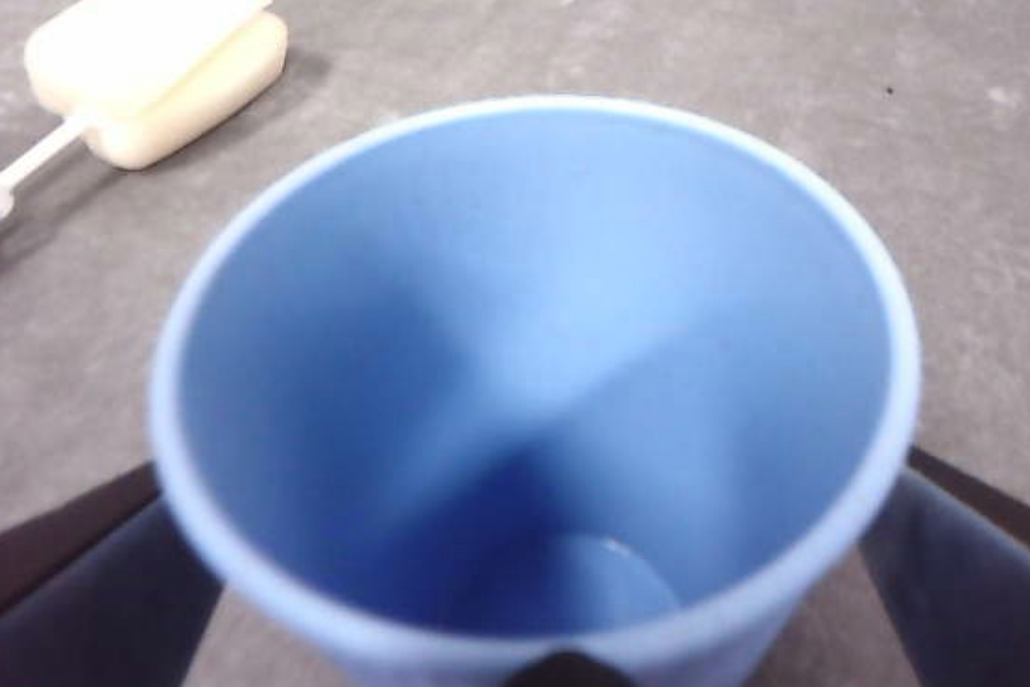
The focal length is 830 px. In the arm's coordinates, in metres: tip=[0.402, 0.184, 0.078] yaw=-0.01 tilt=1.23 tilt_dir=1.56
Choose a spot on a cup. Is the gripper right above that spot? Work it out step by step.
Cup: pixel (538, 379)
Where the gripper would land: (550, 602)
Error right in the image ≈ -0.003 m
Error up in the image ≈ 0.018 m
Image right, in the arm's axes = (cos(yaw), sin(yaw)) = (cos(-0.01), sin(-0.01)) = (1.000, -0.010)
Image up, in the arm's axes = (-sin(yaw), cos(yaw)) = (0.010, 1.000)
Move = error right × image right + error up × image up = -0.003 × (1.000, -0.010) + 0.018 × (0.010, 1.000) = (-0.003, 0.018) m
Target = tip + move = (0.402, 0.184) + (-0.003, 0.018) = (0.399, 0.202) m
Distance to move = √((-0.003)² + 0.018²) = 0.018 m
Lined up (within 0.02 m)? 0.018 < 0.02, so yes
